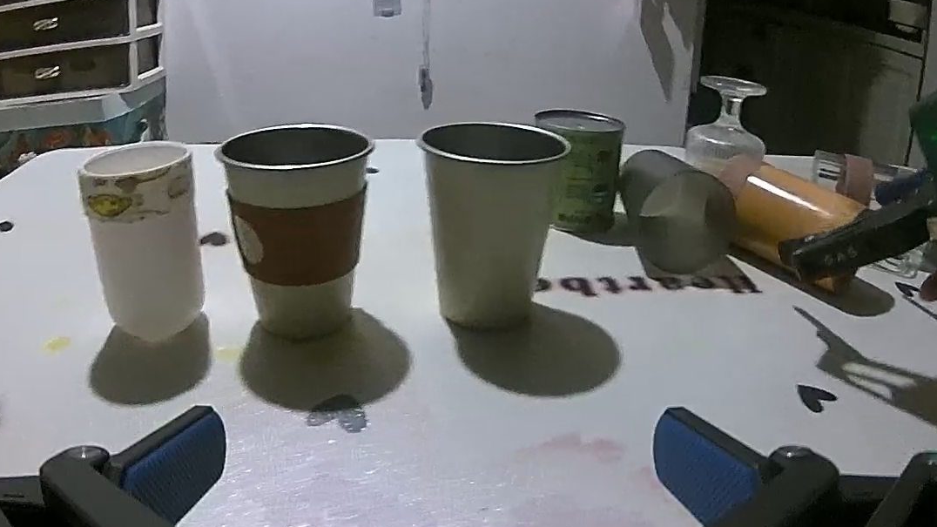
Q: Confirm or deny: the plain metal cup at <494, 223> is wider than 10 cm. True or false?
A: False.
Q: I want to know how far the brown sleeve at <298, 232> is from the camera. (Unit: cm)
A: 32.4 cm.
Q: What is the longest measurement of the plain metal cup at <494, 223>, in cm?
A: 12.7 cm.
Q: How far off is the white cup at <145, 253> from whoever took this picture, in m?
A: 0.318 m.
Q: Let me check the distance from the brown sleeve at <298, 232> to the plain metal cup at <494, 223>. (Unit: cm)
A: 10.2 cm.
